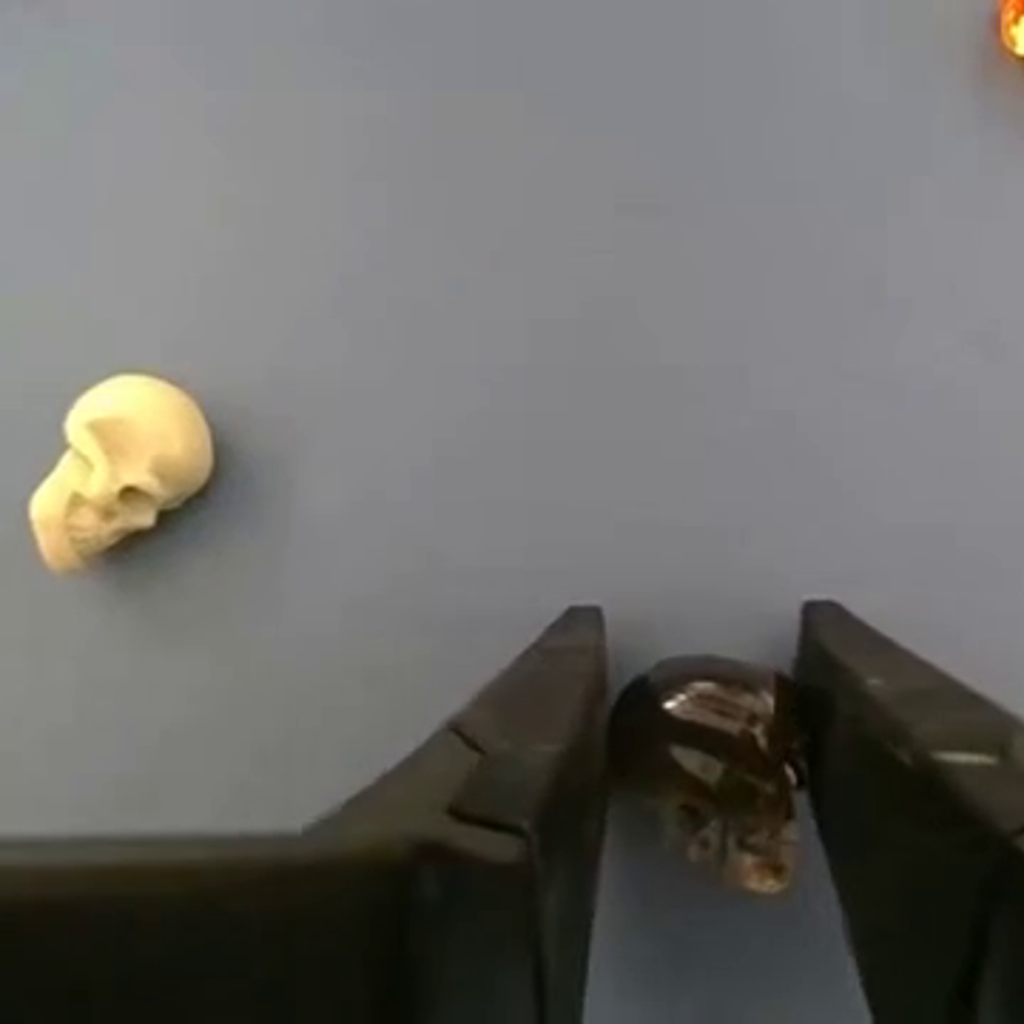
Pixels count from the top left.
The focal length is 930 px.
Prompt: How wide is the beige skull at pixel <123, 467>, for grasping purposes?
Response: Around 1.6 cm.

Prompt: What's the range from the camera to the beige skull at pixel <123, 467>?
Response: Around 10.5 cm.

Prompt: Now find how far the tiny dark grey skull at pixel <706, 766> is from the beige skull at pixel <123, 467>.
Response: Around 7.3 cm.

